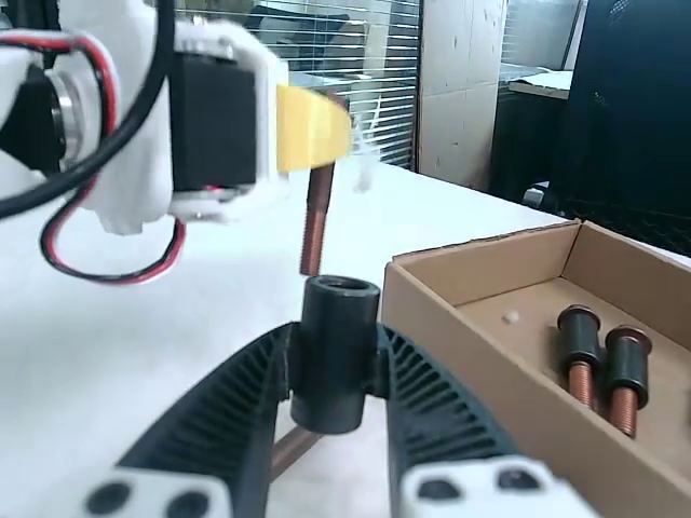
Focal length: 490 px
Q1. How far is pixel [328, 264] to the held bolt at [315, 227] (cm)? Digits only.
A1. 14.4

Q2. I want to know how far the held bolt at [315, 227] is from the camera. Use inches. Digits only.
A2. 7.9

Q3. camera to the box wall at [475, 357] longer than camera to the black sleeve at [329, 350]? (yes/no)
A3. Yes.

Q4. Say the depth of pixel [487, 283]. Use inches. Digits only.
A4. 11.3

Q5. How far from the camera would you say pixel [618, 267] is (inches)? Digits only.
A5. 11.1

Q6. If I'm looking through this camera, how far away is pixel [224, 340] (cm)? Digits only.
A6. 26.2

